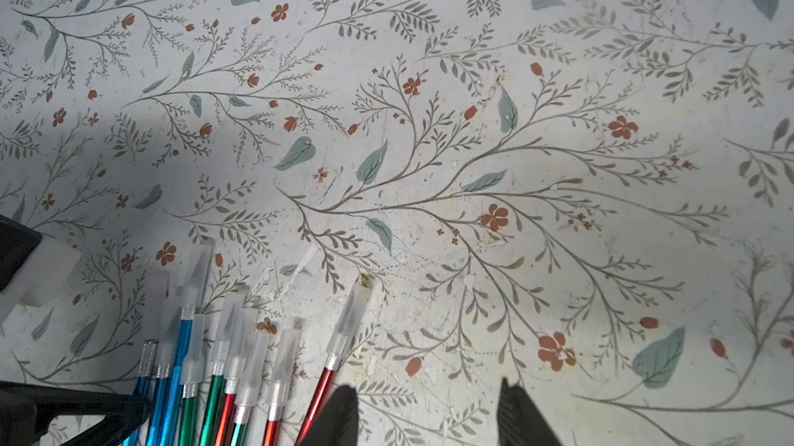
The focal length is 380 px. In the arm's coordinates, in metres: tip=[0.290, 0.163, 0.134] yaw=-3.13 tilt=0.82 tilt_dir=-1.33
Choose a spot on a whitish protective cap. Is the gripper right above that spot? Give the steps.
Whitish protective cap: at (194, 358)
Where the gripper would land: (487, 366)
Error right in the picture ≈ -0.192 m
Error up in the picture ≈ 0.000 m
Picture right, in the arm's axes = (cos(yaw), sin(yaw)) = (cos(-3.13), sin(-3.13)) = (-1.000, -0.012)
Picture up, in the arm's axes = (-sin(yaw), cos(yaw)) = (0.012, -1.000)
Move = error right * picture right + error up * picture up = -0.192 * (-1.000, -0.012) + 0.000 * (0.012, -1.000) = (0.192, 0.002) m
Target = tip + move = (0.290, 0.163) + (0.192, 0.002) = (0.482, 0.165) m
Length of the move = sqrt(0.192^2 + 0.002^2) = 0.192 m
Lined up (within 0.02 m)? 0.192 >= 0.02, so no
